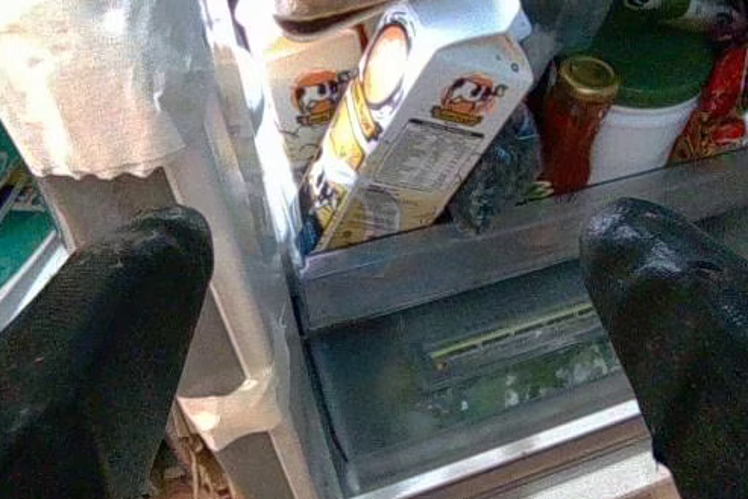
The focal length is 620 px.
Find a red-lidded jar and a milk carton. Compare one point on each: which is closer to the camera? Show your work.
Red-lidded jar: at (580, 96), depth ≈ 37.9 cm
Milk carton: at (445, 73), depth ≈ 31.9 cm
Depths: 31.9 < 37.9
Answer: milk carton
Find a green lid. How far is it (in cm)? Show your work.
Location: (660, 62)
Edges: (592, 47), (702, 84)
Span in pixels = √((702 − 592)² + (84 − 47)²) = 116 px
True span ≈ 7.7 cm
Depth = focal length × true span ÷ span in pixels = 620 × 7.7 ÷ 116 = 41.2 cm
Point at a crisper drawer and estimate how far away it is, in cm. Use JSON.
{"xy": [486, 425], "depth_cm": 45.1}
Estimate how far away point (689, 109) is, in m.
0.422
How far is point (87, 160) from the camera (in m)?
0.115
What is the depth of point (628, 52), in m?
0.418
